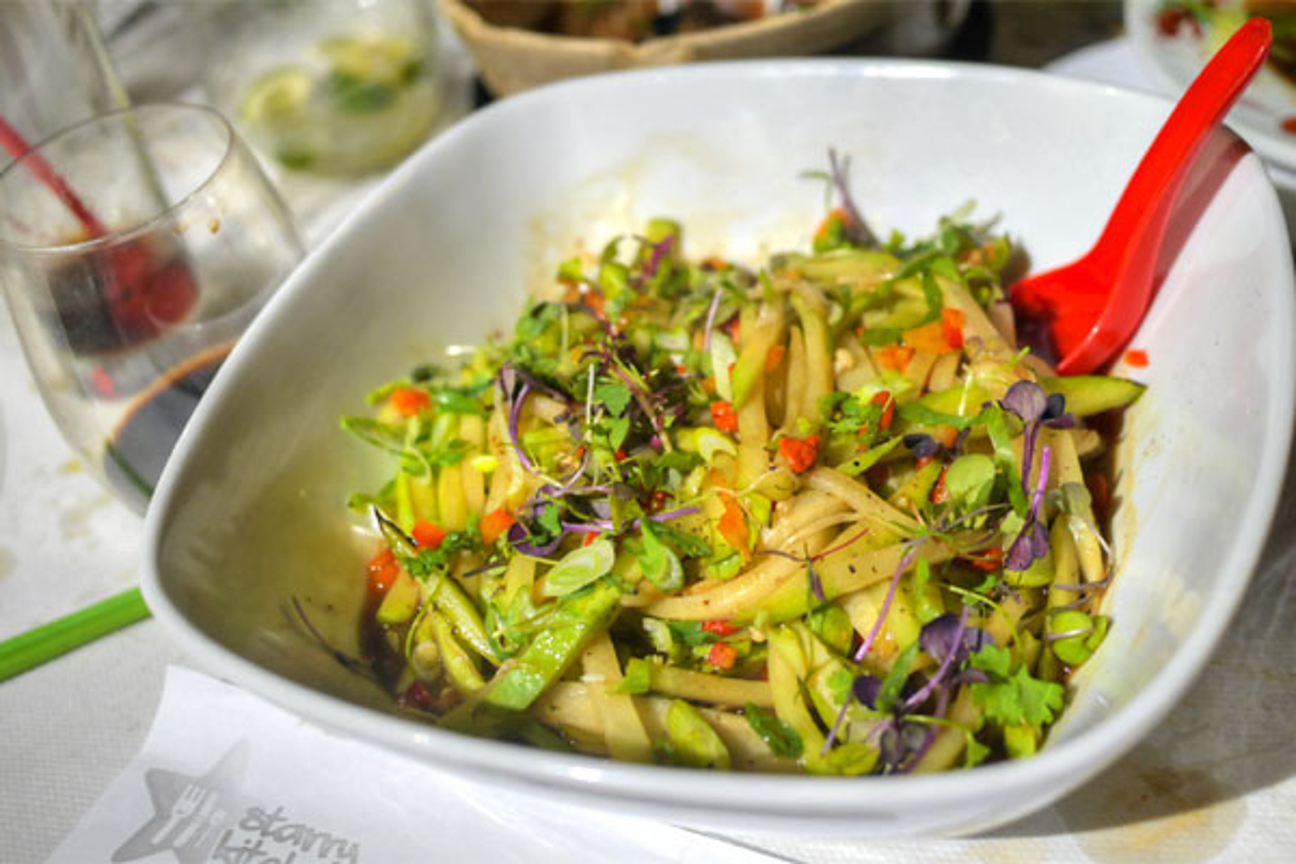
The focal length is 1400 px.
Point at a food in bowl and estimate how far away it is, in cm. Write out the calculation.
Position in the image: (746, 513)
Edges: (299, 610), (1102, 487)
Size in the image = √((1102 − 299)² + (610 − 487)²) = 812 px
Real size ≈ 17.9 cm
Distance = focal length × real size ÷ size in the image = 1400 × 17.9 ÷ 812 = 30.9 cm
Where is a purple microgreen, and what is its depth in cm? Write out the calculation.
Position in the image: (1033, 525)
Edges: (1020, 571), (1048, 448)
Size in the image = √((1048 − 1020)² + (571 − 448)²) = 126 px
Real size ≈ 2.6 cm
Distance = focal length × real size ÷ size in the image = 1400 × 2.6 ÷ 126 = 28.9 cm
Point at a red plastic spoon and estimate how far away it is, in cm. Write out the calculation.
Position in the image: (1139, 221)
Edges: (1061, 372), (1260, 18)
Size in the image = √((1260 − 1061)² + (372 − 18)²) = 406 px
Real size ≈ 9.3 cm
Distance = focal length × real size ÷ size in the image = 1400 × 9.3 ÷ 406 = 32.1 cm
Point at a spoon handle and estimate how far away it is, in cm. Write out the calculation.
Position in the image: (1178, 150)
Edges: (1104, 271), (1262, 18)
Size in the image = √((1262 − 1104)² + (271 − 18)²) = 298 px
Real size ≈ 6.6 cm
Distance = focal length × real size ÷ size in the image = 1400 × 6.6 ÷ 298 = 31.0 cm
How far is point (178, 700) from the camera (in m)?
0.32
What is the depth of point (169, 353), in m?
0.38
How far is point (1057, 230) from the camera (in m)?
0.36
